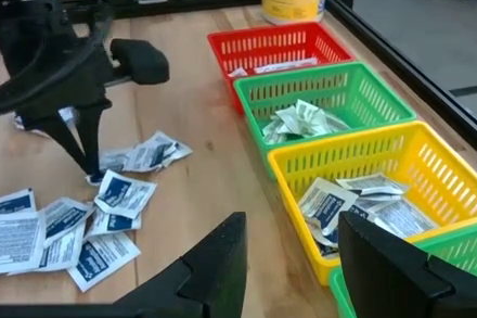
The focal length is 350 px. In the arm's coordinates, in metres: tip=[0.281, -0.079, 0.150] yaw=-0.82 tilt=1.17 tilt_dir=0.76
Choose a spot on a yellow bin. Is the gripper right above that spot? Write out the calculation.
Yellow bin: pixel (402, 150)
Where the gripper would land: below the image
Gap right in the image ≈ 0.116 m
Gap up in the image ≈ 0.193 m
Image right, in the arm's axes = (cos(yaw), sin(yaw)) = (cos(-0.82), sin(-0.82)) = (0.682, -0.731)
Image up, in the arm's axes = (-sin(yaw), cos(yaw)) = (0.731, 0.682)
Move = gap right × image right + gap up × image up = 0.116 × (0.682, -0.731) + 0.193 × (0.731, 0.682) = (0.220, 0.047) m
Target = tip + move = (0.281, -0.079) + (0.220, 0.047) = (0.501, -0.032) m
Distance to move = √(0.220² + 0.047²) = 0.225 m
Lined up (within 0.02 m)? 0.225 ≥ 0.02, so no
